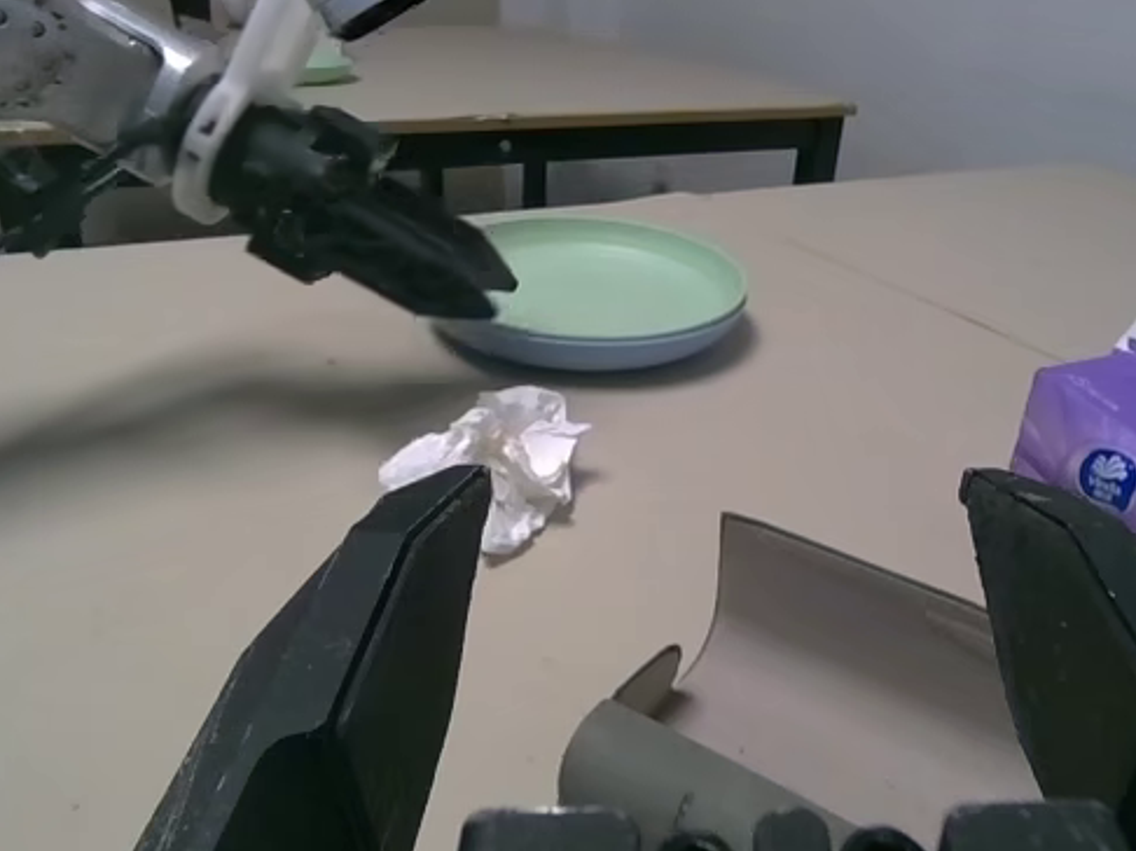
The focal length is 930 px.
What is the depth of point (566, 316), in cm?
52.1
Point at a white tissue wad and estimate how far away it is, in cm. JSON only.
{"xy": [517, 431], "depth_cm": 37.4}
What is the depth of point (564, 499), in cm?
35.9
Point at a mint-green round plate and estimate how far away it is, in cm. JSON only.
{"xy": [618, 293], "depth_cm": 55.7}
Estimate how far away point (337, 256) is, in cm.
38.5
